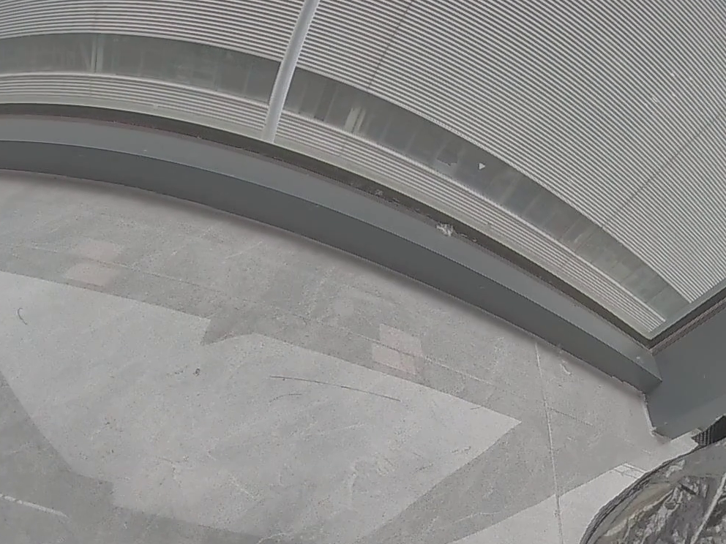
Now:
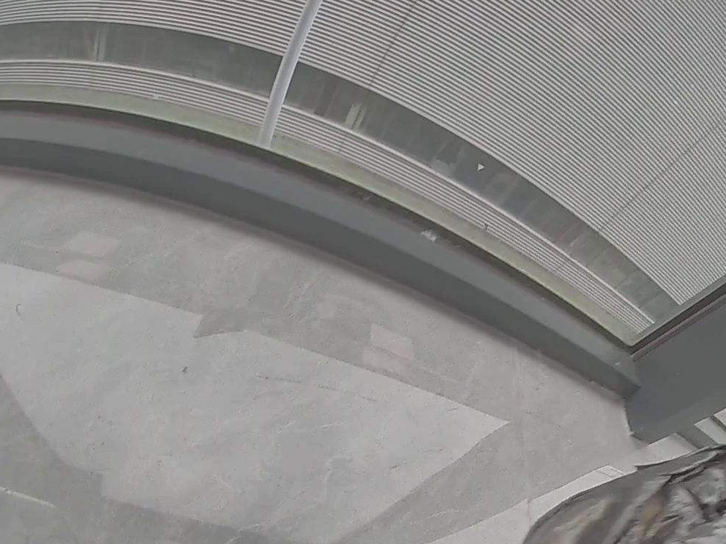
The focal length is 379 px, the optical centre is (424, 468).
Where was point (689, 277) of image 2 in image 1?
[698, 272]
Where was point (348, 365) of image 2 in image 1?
[368, 364]
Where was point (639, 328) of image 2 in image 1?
[651, 324]
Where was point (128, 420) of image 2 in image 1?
[138, 426]
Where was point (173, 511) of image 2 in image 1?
[189, 521]
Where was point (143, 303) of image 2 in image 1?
[152, 303]
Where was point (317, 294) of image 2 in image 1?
[333, 291]
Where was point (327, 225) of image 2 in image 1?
[340, 221]
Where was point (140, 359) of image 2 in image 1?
[149, 361]
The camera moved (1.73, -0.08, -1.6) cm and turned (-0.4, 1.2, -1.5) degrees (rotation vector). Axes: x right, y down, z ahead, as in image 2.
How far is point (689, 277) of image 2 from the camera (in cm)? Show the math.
Same point in image 1: (698, 272)
Lens distortion: too large to triangulate
Estimated depth ≈ 47.0 cm
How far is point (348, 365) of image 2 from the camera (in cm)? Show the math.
Same point in image 1: (368, 364)
Lens distortion: small
With the camera's turn undone = (368, 364) rotated by (0.4, -1.2, 1.5) degrees = (363, 359)
Disparity in x = 363 − 348 = 15 px
Pixels from centre = 363 − 424 = -61 px
Depth = (focal length × move right − pixels from centre × move ahead) / disparity = (379 × 1.73 − (-61) × (-1.6)) / 15 = (655.67 − 97.6) / 15 = 558.07 / 15 = 37.2 cm
